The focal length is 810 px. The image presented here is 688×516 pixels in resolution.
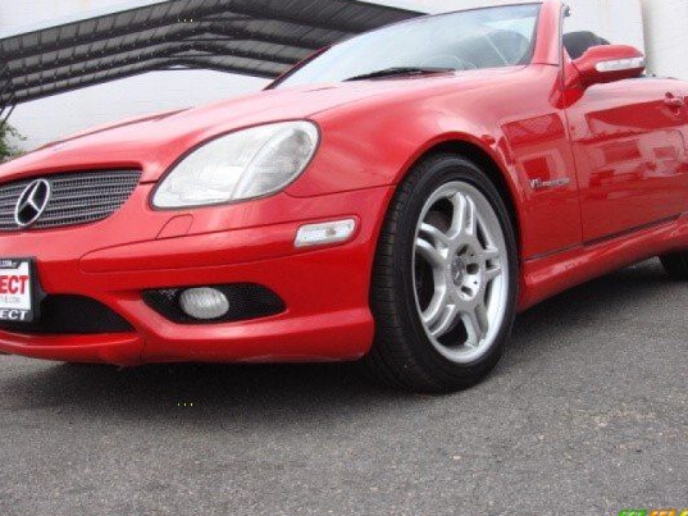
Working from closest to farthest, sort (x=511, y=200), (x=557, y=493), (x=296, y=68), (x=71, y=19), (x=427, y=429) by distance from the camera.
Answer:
1. (x=557, y=493)
2. (x=427, y=429)
3. (x=511, y=200)
4. (x=296, y=68)
5. (x=71, y=19)

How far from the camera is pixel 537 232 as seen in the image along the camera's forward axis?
2.73 meters

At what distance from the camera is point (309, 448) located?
1985mm

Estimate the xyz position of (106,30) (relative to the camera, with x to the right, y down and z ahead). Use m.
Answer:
(-3.25, -3.13, 11.11)

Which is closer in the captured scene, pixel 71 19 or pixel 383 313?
pixel 383 313

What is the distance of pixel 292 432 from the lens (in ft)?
6.95

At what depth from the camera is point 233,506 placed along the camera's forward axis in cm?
166

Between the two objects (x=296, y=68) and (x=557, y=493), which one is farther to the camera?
(x=296, y=68)

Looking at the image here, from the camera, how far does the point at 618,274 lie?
4.56m

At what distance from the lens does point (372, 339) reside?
2.17m

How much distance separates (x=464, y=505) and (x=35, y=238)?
1360 millimetres

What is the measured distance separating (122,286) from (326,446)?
659 millimetres

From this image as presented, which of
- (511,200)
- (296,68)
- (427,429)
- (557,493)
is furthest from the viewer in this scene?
(296,68)

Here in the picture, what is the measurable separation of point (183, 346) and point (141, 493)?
43 centimetres

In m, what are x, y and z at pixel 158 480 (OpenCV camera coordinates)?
(-0.42, 0.50, 1.82)

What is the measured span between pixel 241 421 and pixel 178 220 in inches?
23.2

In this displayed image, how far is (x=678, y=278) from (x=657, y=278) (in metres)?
0.13

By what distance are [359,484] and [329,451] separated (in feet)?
0.75

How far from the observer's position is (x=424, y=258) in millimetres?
2404

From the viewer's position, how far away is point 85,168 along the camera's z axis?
7.40 ft

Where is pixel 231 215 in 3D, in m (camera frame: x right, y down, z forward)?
(-0.28, -0.11, 2.03)

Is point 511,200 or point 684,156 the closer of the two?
point 511,200

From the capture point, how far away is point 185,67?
15.7m
